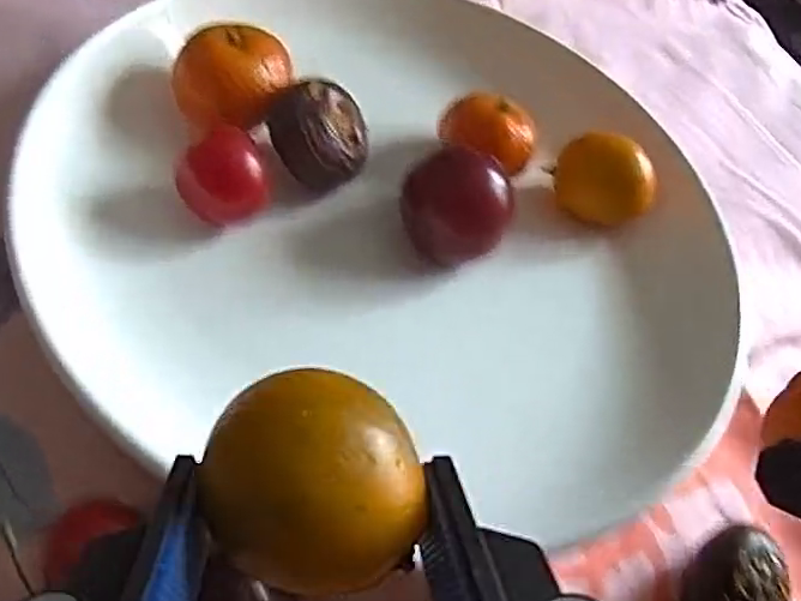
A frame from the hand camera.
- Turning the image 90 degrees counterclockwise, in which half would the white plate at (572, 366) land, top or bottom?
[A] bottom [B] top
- [B] top
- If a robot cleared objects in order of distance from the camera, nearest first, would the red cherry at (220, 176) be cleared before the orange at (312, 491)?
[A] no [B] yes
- [A] no
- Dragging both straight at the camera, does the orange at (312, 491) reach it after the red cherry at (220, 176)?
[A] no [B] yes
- [A] no
